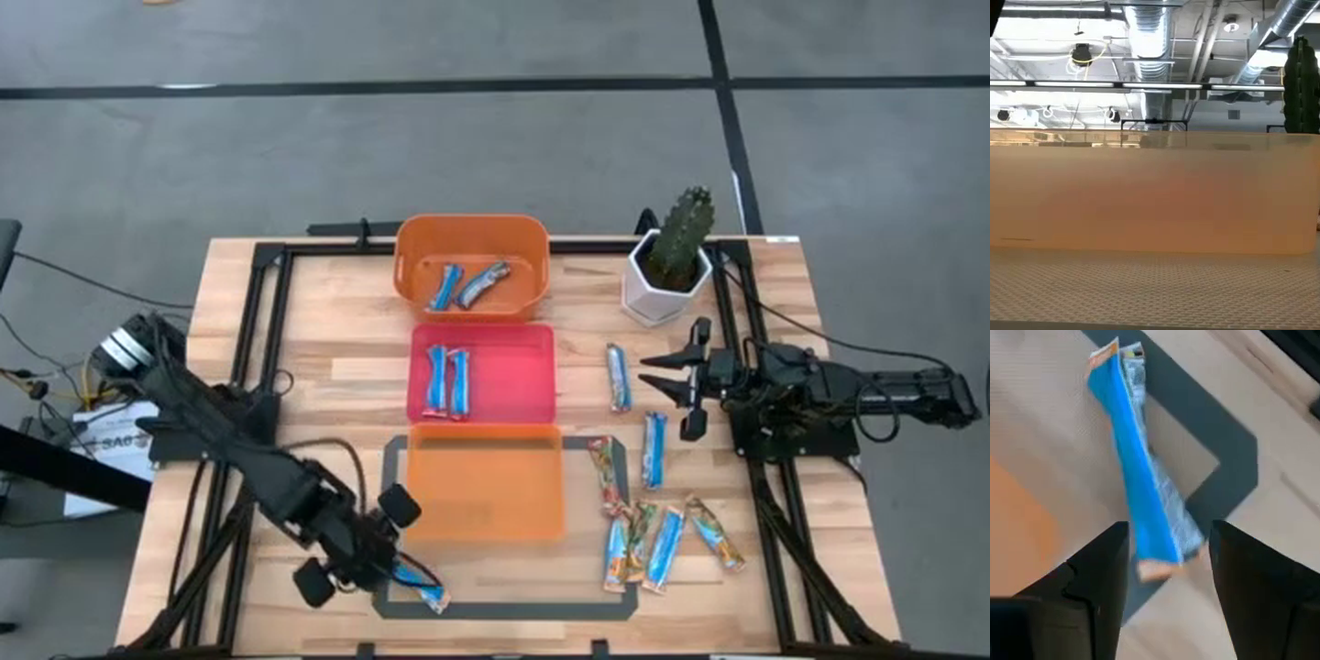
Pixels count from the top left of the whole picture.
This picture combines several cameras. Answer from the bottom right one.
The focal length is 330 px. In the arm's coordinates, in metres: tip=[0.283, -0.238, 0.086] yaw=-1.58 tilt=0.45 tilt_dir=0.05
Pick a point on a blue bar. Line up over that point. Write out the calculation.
Blue bar: pixel (1141, 467)
Spot straight below the gripper: (1164, 526)
Error right in the picture ≈ -0.012 m
Error up in the picture ≈ 0.033 m
Picture right, in the arm's axes = (cos(yaw), sin(yaw)) = (cos(-1.58), sin(-1.58)) = (-0.009, -1.000)
Picture up, in the arm's axes = (-sin(yaw), cos(yaw)) = (1.000, -0.009)
Move = error right × picture right + error up × picture up = -0.012 × (-0.009, -1.000) + 0.033 × (1.000, -0.009) = (0.033, 0.012) m
Goal = tip + move = (0.283, -0.238) + (0.033, 0.012) = (0.316, -0.226) m
Distance to move = √(0.033² + 0.012²) = 0.035 m
Lined up before moving (within 0.02 m)? 0.035 ≥ 0.02, so no
